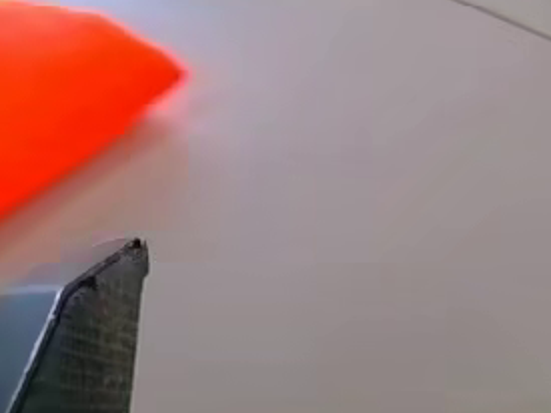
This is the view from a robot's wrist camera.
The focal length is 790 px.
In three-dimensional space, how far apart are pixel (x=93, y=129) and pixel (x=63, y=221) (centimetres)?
About 3.4 cm, straight-line.
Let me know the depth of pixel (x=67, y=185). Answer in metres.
That's 0.289 m.
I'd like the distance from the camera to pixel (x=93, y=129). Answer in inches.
It's about 11.1 in away.
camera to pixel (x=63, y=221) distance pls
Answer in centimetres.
It's 27.4 cm away.
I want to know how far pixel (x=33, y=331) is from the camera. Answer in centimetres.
It's 7.3 cm away.
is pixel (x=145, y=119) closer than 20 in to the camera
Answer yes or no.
yes
